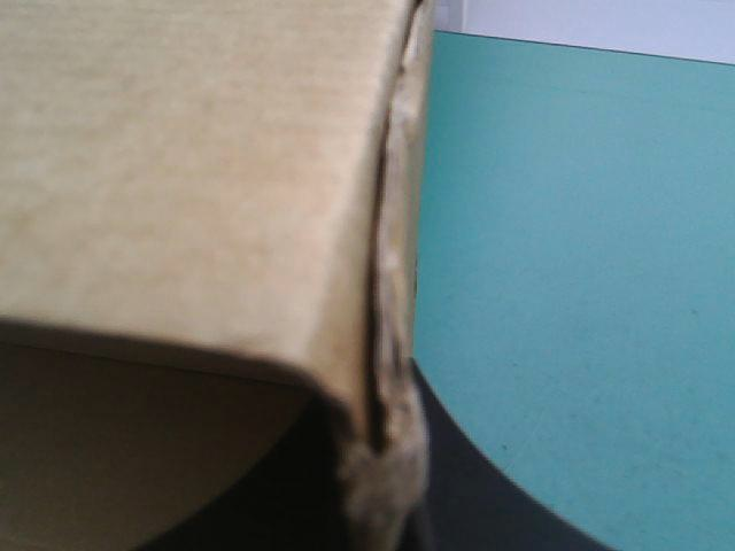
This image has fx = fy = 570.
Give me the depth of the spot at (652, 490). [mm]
228 mm
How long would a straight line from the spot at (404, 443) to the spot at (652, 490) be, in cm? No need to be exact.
19 cm
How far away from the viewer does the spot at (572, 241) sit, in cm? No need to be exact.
31 cm
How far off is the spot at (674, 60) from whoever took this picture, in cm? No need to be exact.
41 cm
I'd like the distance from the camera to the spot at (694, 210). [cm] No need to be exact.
32 cm
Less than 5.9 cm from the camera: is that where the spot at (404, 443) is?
nope
